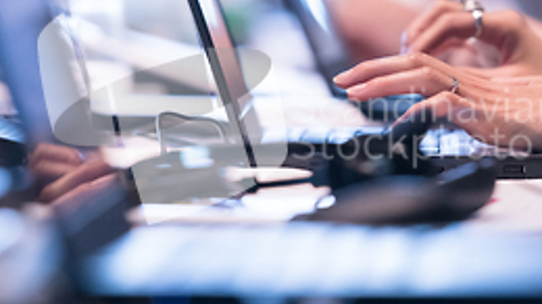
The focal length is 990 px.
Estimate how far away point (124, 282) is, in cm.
43.8
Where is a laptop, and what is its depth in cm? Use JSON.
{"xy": [236, 82], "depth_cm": 60.6}
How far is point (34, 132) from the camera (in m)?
0.509
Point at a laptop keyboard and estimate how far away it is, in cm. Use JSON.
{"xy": [345, 134], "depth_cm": 62.3}
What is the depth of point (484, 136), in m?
0.623
